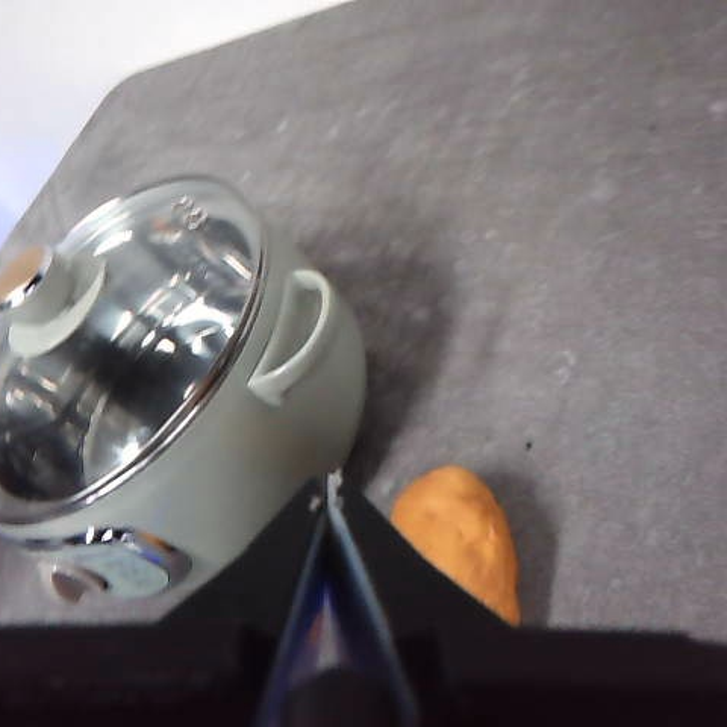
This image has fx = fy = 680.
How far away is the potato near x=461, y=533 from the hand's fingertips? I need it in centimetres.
20.3
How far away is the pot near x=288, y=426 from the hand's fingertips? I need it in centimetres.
22.8
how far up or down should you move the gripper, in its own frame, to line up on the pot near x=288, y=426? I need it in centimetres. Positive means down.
9.0
